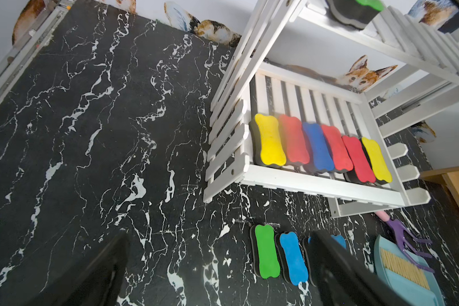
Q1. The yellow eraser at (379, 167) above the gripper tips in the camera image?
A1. yes

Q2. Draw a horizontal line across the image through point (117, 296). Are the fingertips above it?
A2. yes

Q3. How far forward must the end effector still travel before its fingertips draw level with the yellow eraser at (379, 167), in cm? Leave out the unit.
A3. 18.2

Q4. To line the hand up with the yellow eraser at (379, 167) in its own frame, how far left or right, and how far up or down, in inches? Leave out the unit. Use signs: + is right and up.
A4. 9.8, -3.7

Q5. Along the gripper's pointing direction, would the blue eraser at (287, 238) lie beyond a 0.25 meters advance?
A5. no

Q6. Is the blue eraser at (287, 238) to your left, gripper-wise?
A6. no

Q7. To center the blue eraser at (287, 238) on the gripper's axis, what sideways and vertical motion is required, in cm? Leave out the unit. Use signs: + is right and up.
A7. 12.1, -22.4

